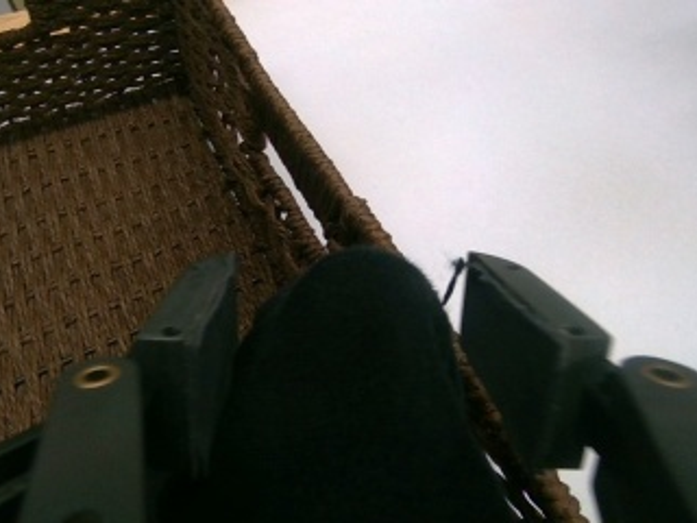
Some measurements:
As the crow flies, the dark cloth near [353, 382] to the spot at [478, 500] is 0.9 in.
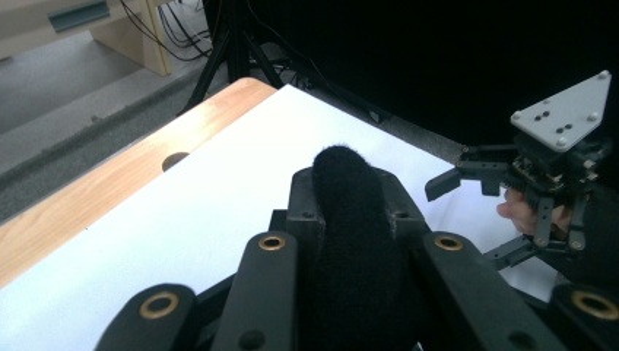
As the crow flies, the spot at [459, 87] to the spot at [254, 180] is 25.9 in.
